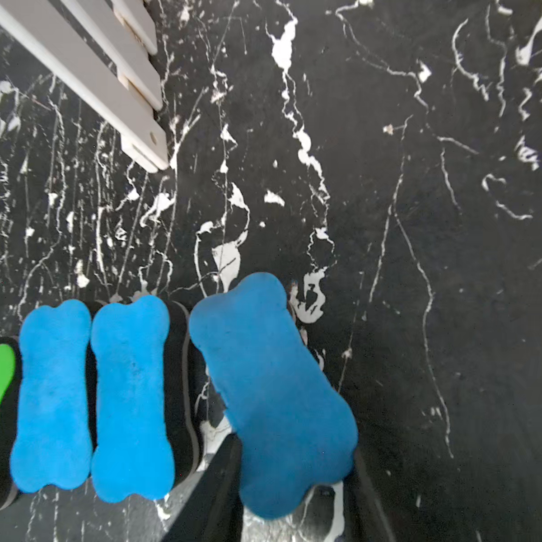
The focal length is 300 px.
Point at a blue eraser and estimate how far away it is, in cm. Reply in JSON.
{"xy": [289, 416], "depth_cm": 9.4}
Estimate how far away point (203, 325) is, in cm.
11.3
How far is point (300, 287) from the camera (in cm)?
13.5
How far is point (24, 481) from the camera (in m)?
0.12
